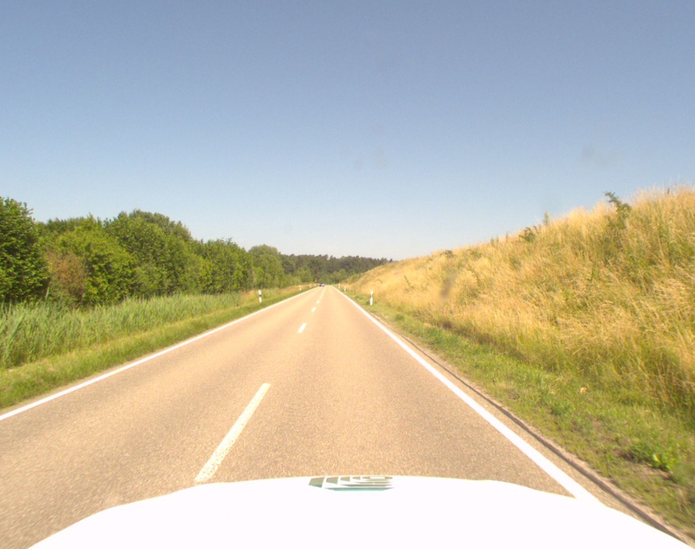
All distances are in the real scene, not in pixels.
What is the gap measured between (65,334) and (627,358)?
11.5 meters

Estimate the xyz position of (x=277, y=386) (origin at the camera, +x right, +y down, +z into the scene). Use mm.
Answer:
(-1062, 1653, 7709)

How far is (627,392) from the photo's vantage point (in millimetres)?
6826

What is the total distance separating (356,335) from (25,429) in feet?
33.5

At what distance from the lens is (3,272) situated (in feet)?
62.4

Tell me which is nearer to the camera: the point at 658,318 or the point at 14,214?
the point at 658,318

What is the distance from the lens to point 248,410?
6.37m

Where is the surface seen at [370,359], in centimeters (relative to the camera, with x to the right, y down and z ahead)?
(43, 168, 1033)

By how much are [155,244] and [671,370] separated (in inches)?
1294

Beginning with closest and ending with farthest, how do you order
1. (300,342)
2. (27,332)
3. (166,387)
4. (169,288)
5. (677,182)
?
(166,387)
(27,332)
(300,342)
(677,182)
(169,288)

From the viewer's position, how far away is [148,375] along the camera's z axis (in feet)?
28.7

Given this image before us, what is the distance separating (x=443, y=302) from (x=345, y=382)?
46.1ft

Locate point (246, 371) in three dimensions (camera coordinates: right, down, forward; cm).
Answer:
(-180, 169, 906)

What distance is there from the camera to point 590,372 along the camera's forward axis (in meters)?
8.03

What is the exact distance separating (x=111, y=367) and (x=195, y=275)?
3591cm

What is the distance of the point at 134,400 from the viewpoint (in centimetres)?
688

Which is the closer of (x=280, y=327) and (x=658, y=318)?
(x=658, y=318)

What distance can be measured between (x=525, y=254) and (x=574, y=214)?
10.6 ft

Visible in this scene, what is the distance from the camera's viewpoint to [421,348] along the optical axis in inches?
475

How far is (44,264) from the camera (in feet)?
70.5

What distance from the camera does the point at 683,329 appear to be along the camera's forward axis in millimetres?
7118

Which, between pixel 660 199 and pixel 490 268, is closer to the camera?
pixel 660 199

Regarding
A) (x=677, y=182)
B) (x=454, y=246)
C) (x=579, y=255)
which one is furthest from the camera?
(x=454, y=246)
